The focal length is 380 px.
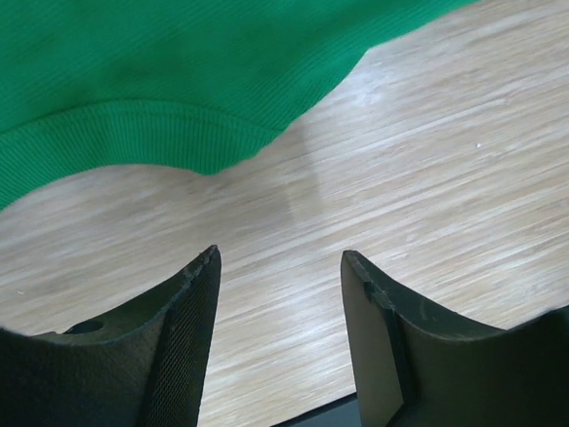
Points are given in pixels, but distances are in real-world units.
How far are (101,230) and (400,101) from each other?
5.51 inches

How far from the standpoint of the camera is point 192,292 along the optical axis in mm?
102

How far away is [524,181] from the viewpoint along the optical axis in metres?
0.201

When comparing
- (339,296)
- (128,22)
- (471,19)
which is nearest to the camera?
(128,22)

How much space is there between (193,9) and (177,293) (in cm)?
9.6

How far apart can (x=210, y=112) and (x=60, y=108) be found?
0.052 metres

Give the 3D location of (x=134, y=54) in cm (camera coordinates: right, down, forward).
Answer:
(-5.2, -5.5, 13.1)

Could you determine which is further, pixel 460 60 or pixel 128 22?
pixel 460 60

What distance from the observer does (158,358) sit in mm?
75

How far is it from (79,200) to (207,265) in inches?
2.77

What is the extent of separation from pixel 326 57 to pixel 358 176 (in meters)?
0.058

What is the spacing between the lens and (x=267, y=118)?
0.150m

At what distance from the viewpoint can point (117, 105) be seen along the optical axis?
136 millimetres

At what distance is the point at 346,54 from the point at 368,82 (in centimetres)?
2.1

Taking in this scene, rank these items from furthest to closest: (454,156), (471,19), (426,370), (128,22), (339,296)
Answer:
(339,296) → (454,156) → (471,19) → (128,22) → (426,370)

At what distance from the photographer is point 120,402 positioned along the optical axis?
0.061 metres

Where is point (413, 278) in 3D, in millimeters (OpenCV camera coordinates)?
(73, 37, 216)

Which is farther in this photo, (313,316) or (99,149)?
(313,316)

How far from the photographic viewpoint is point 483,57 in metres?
0.164

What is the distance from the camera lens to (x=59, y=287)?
170mm

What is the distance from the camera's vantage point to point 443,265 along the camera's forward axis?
21.7 centimetres

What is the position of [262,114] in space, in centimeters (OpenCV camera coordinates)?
(-0.9, -3.9, 14.9)

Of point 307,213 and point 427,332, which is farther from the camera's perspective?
point 307,213
